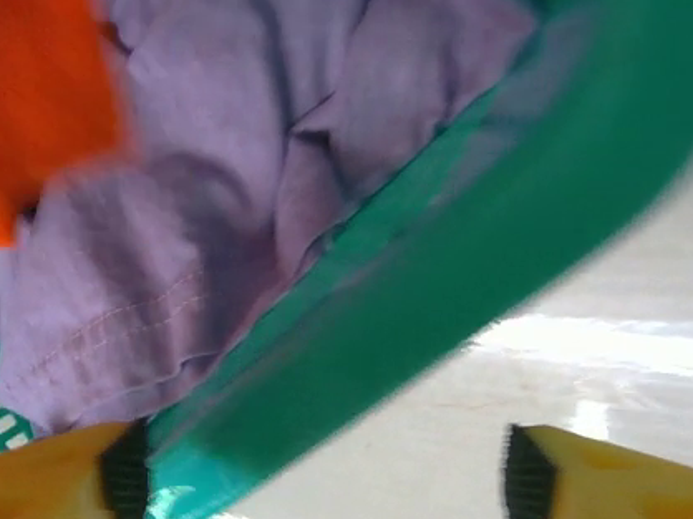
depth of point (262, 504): 10.1 inches
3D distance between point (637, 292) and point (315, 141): 3.6 inches
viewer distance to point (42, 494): 2.7 inches
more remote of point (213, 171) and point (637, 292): point (213, 171)
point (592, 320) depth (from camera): 6.8 inches
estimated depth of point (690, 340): 6.4 inches
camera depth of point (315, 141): 7.2 inches
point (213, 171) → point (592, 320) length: 4.5 inches
